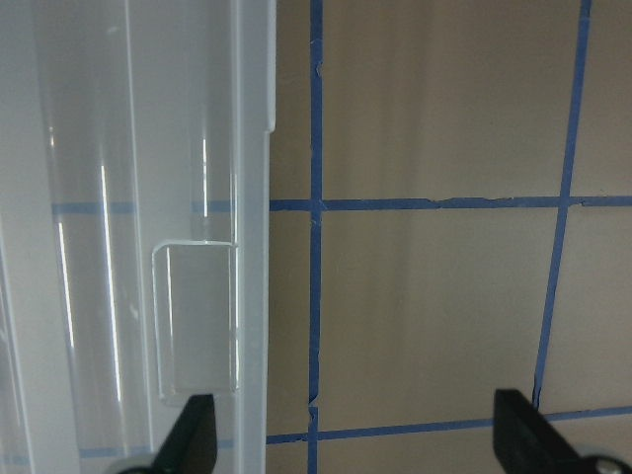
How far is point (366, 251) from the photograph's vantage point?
42.7 centimetres

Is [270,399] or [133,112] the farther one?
[270,399]

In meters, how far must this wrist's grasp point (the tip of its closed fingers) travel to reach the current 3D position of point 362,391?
0.322

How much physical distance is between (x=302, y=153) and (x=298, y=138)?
0.013 m

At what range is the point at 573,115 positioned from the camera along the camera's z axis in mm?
420

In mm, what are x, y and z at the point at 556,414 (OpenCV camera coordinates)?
(263, 195, 504)

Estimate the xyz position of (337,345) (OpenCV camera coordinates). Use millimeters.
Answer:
(19, 105, 448)

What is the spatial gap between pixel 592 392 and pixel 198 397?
51.1 cm

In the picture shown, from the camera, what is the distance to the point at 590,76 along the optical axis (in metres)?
0.412

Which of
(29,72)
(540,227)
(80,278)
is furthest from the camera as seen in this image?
(540,227)

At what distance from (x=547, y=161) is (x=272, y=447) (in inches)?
15.31

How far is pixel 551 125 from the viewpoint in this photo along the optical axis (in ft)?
1.378

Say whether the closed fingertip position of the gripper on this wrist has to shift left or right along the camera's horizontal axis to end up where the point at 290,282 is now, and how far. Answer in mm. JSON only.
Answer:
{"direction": "left", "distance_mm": 37}

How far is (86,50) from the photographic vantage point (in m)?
0.356

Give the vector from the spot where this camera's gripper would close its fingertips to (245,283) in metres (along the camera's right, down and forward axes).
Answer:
(-0.078, -0.015, 0.260)

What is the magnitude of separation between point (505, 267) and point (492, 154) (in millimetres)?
112

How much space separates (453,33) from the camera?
38.8 cm

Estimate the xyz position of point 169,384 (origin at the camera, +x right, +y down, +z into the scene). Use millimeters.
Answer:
(-141, 140, 436)

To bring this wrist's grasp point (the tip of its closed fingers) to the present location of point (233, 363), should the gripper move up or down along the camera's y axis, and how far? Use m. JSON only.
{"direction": "down", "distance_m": 0.064}

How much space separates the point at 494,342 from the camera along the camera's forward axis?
47.0 cm

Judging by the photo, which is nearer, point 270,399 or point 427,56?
point 427,56

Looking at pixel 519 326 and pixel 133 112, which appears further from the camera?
pixel 519 326

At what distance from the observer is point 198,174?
390 mm

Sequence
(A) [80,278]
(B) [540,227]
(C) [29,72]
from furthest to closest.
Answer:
1. (B) [540,227]
2. (A) [80,278]
3. (C) [29,72]

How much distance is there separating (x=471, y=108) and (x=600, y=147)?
137 millimetres

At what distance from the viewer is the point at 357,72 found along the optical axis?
386 mm

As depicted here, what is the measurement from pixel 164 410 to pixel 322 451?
16.6cm
